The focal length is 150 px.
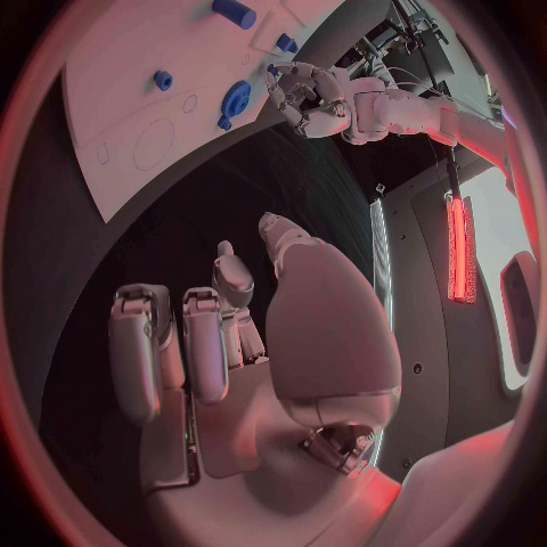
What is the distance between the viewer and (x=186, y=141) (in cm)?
18.9

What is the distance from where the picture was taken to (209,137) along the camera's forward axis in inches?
8.96
